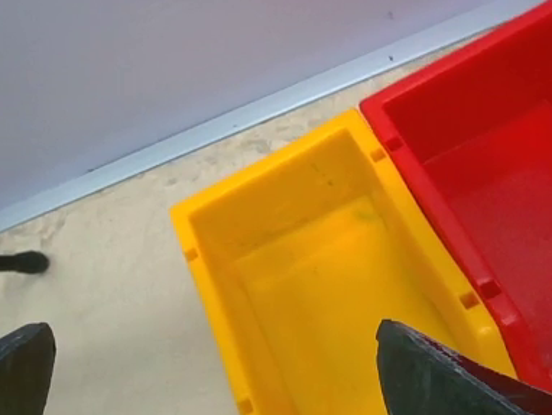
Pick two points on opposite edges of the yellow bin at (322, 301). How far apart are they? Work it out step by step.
True size ≈ 11.9 cm
Edges: (228, 376), (450, 255)
Apparent size = √((450 - 228)² + (376 - 255)²) = 253 px
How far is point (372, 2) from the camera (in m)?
0.386
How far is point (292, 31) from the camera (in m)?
0.396
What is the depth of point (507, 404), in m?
0.090
